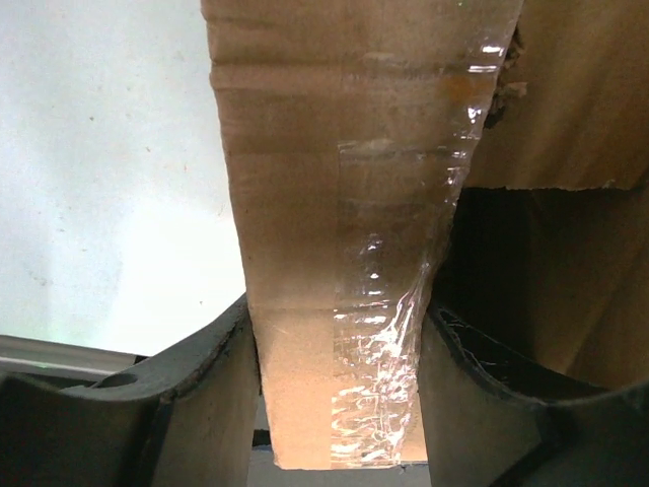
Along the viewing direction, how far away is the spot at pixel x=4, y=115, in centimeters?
About 21.3 centimetres
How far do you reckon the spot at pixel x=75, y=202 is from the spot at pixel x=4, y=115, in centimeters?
About 5.0 centimetres
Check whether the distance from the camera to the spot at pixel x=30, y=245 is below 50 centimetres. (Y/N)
Y
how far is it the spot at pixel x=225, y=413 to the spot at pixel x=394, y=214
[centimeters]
About 5.8 centimetres
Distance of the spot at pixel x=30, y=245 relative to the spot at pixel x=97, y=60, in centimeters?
About 11.1 centimetres
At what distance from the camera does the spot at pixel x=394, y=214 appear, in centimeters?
About 9.9 centimetres
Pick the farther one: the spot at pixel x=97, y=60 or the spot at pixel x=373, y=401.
The spot at pixel x=97, y=60
